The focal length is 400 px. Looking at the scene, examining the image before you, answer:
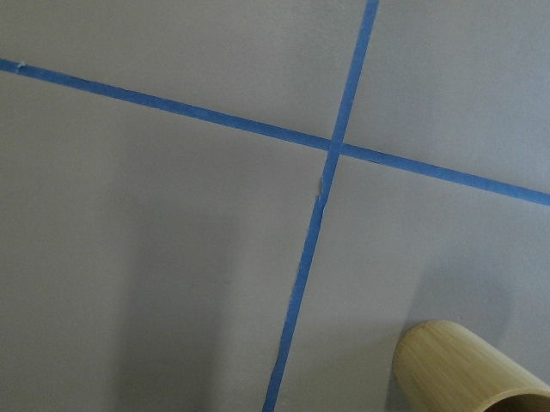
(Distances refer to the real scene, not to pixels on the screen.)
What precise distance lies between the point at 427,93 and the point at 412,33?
54mm

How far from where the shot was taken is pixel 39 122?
0.348 metres

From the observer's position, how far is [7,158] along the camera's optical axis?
1.143 ft

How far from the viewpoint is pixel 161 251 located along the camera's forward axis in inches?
13.77

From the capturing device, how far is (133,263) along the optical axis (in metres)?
0.350

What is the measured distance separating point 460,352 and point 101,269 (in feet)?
0.981

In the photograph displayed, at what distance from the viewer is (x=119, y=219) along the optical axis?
0.349 meters

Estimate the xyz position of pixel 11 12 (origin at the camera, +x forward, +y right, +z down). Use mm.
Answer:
(347, -232, -169)

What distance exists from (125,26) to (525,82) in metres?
0.355

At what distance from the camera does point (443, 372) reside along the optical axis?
0.285 metres

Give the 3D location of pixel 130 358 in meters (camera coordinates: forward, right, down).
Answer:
(0.351, -0.129, 0.136)

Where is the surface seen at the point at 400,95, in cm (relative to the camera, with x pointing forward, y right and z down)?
(34.9, 11.0, -9.6)

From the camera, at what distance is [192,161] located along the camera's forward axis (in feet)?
1.144

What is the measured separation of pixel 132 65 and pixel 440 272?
0.326 meters

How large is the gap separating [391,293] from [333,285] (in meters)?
0.051

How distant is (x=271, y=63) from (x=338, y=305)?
8.68 inches

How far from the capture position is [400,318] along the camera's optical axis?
0.352 m

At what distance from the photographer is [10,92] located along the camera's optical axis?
1.140ft
